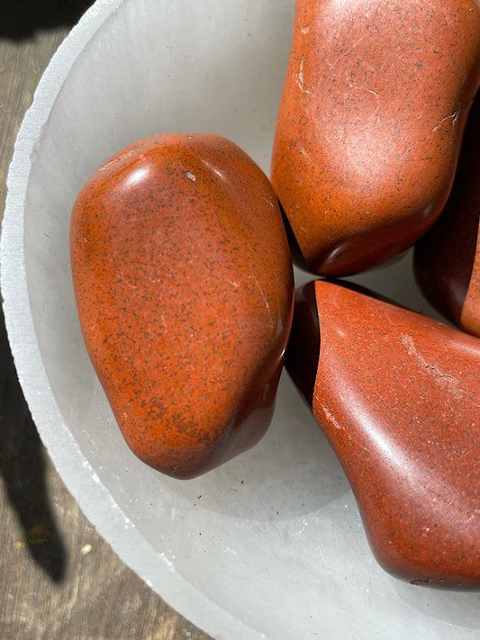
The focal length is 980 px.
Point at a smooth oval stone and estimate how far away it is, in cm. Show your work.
Location: (185, 298)
Endpoints: (171, 136), (198, 473)
Span in pixels = sqrt((198 - 171)^2 + (473 - 136)^2) = 338 px
Actual span: about 4.6 cm
Distance from the camera = focal length * actual span / span in pixels = 980 * 4.6 / 338 = 13.3 cm
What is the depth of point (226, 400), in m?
0.131
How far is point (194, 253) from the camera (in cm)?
13.1
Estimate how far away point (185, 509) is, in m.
0.151
